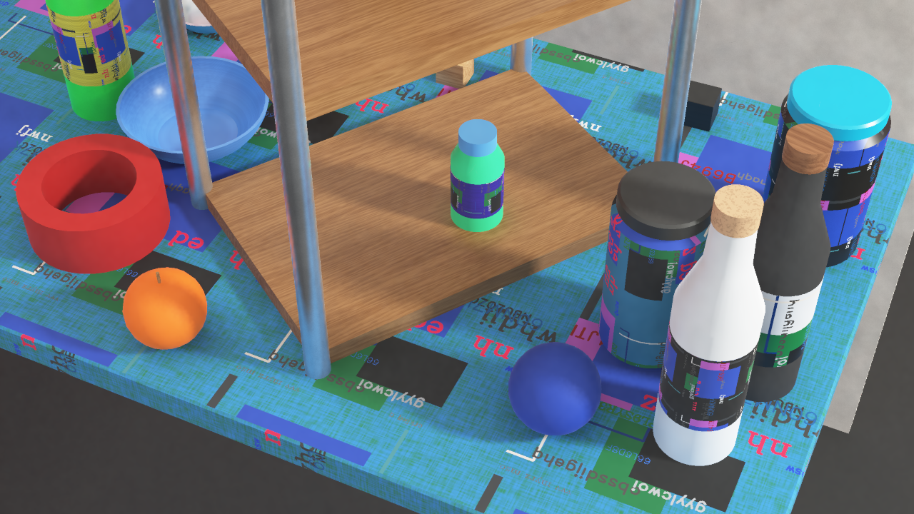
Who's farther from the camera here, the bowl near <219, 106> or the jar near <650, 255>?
bowl

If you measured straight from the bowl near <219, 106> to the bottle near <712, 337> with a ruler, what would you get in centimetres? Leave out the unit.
55.7

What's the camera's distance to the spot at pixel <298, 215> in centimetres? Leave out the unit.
95.5

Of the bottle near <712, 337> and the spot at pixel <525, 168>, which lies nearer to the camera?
bottle near <712, 337>

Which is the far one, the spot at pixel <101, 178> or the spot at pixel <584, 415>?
spot at pixel <101, 178>

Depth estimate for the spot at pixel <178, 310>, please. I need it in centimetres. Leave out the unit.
106.1

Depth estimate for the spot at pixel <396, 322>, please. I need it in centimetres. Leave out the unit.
109.8

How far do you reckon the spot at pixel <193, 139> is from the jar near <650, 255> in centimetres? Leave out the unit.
39.0

